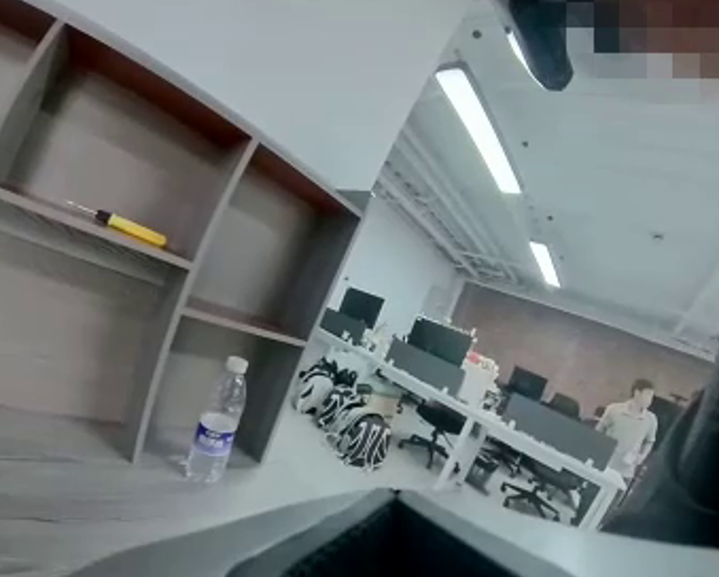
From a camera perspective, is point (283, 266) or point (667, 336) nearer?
point (283, 266)

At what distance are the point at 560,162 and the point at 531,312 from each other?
251.1 centimetres

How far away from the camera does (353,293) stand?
3507mm

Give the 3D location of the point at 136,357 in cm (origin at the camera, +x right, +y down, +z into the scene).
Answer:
(-39.9, 11.0, 50.9)

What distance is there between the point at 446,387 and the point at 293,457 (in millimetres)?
1278

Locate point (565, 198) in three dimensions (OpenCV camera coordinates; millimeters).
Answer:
(1873, -895, 2622)

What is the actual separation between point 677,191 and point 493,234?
2388 millimetres

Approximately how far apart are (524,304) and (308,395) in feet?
10.878

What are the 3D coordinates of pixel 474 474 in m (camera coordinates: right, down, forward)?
(1.096, 1.786, 2.638)

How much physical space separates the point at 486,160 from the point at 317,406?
2.400 meters

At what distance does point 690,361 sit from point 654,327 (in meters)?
0.650

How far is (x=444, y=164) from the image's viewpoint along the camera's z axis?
309.9 cm

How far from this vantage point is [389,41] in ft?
2.305

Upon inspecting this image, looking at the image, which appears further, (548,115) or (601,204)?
(601,204)

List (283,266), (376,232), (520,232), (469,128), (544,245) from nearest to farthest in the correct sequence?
(283,266), (469,128), (544,245), (520,232), (376,232)

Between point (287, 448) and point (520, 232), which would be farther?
point (520, 232)

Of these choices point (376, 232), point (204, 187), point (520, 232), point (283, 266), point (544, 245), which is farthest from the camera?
point (376, 232)

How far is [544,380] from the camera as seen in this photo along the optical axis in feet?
11.990

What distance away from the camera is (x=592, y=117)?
1678mm

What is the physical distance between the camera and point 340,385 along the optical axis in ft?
9.482

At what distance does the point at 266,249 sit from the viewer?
64.3 cm

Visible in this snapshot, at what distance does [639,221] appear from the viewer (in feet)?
7.304

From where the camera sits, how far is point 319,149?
26.32 inches
